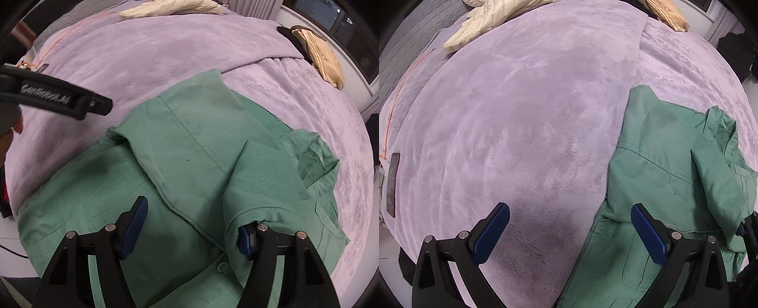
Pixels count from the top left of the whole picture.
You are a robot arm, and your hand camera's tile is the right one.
Question: Quick one: depth of the point at (x=574, y=66)? Give it in mm. Number only.
Answer: 208

Question: How far is the point at (x=452, y=151) from where the picture was taken? Give it in mm. Number only.
Answer: 168

Question: Farther one, the point at (x=447, y=150) or the point at (x=688, y=108)?
Answer: point at (x=688, y=108)

Question: Which object lies further away from the lens, the point at (x=500, y=75) or the point at (x=615, y=182)?
Answer: point at (x=500, y=75)

Question: From this vantage point, how far off is the point at (x=466, y=250)? Give it in mm. Number only.
Answer: 51

